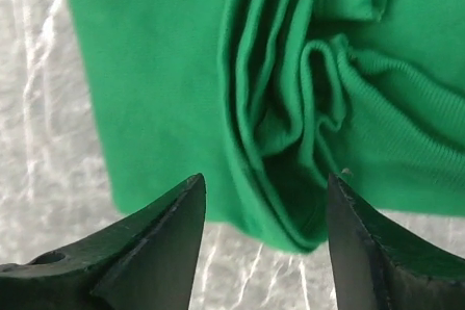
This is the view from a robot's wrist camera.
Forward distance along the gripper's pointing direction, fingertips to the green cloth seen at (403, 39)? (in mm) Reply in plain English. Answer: The approach depth from the fingertips to the green cloth seen at (403, 39) is about 49 mm.
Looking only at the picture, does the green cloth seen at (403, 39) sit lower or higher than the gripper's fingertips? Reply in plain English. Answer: The green cloth seen at (403, 39) is higher in the picture.
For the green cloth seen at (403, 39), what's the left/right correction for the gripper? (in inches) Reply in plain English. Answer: Seen from the wrist camera, the green cloth seen at (403, 39) is offset from the fingertips by 2.1 in right.
